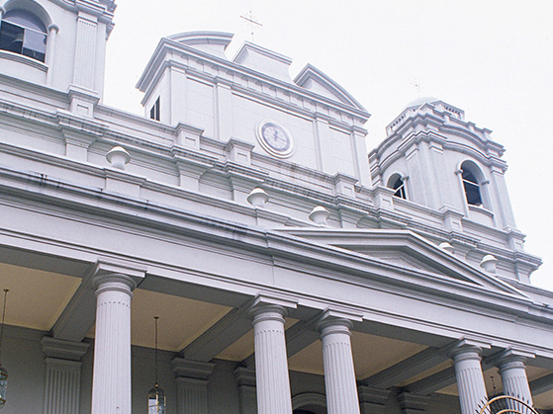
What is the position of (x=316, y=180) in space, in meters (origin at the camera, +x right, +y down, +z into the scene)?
(1.19, -0.81, 22.33)

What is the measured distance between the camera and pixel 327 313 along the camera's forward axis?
1537 cm

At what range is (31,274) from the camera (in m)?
14.3

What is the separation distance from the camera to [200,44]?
23.1 metres

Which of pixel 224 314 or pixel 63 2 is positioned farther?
pixel 63 2

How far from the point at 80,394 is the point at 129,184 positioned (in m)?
5.38

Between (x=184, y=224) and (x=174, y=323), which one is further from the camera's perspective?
(x=174, y=323)

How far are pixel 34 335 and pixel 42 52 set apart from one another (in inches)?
313

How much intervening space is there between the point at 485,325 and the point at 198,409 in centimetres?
737

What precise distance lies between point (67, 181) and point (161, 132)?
707 cm

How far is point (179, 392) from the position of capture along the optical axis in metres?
17.7

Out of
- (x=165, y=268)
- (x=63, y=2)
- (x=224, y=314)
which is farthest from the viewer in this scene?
(x=63, y=2)

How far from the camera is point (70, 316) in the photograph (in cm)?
1525

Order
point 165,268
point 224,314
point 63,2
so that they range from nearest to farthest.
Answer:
point 165,268
point 224,314
point 63,2

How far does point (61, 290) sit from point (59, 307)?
78 cm

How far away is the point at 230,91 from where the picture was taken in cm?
2245

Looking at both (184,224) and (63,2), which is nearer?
(184,224)

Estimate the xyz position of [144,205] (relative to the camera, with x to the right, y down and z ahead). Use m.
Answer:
(-2.51, -0.04, 13.59)

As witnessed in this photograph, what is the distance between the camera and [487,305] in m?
18.3

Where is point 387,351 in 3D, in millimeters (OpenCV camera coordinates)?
(2969, 3905, 19686)

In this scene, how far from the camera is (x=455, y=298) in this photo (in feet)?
58.4

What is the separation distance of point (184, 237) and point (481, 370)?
814 centimetres

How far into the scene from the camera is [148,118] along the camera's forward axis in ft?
70.5
